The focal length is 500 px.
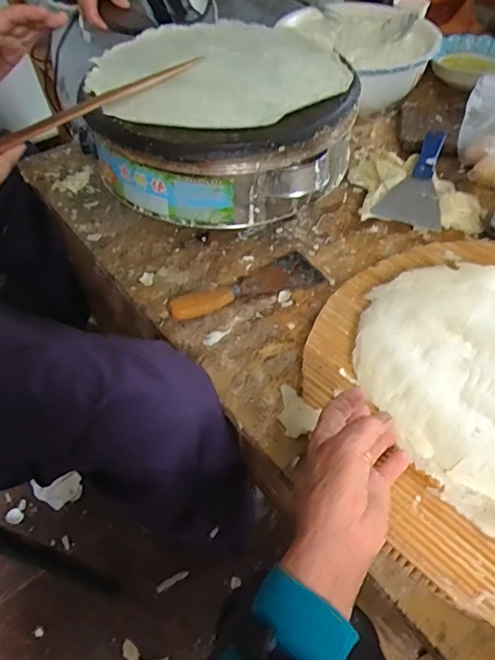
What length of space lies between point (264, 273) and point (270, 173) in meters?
0.124

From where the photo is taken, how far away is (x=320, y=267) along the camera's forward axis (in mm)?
657

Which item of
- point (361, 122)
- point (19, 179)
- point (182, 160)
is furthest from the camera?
point (361, 122)

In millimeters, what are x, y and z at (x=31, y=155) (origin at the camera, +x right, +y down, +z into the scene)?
(-355, -287, 820)

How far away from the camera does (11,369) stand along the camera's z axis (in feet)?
1.566

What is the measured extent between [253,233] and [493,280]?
1.037 feet

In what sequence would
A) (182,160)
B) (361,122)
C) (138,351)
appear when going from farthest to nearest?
1. (361,122)
2. (182,160)
3. (138,351)

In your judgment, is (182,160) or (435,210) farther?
(435,210)

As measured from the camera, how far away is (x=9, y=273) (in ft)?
2.854

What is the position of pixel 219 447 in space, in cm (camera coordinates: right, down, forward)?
(-3.0, 12.5, 52.9)

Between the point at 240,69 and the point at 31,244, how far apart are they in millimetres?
456

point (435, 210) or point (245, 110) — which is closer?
point (245, 110)

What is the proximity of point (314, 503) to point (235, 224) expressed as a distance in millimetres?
431

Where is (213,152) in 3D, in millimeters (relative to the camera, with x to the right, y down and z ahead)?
(-39, -207, 579)

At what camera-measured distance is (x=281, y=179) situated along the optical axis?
0.625m

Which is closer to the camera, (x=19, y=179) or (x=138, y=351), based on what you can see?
(x=138, y=351)

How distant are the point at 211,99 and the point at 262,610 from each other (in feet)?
1.887

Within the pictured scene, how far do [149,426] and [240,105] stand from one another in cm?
42.0

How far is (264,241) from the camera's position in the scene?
69.5 centimetres

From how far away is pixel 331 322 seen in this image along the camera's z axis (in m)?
0.574

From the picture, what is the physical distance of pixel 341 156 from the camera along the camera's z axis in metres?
0.716

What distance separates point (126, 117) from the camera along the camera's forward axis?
0.608 m

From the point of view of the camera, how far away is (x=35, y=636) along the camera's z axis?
811 millimetres
